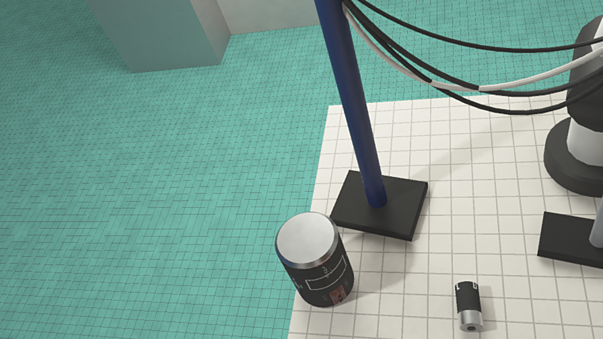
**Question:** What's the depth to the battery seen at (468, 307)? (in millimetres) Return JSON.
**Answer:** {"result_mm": 573}

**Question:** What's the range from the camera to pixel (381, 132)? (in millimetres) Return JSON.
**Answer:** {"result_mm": 801}

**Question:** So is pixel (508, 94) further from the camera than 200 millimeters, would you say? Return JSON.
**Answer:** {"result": true}

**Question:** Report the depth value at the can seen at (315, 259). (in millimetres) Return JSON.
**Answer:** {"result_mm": 562}

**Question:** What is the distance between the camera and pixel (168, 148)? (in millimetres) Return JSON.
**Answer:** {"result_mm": 2019}

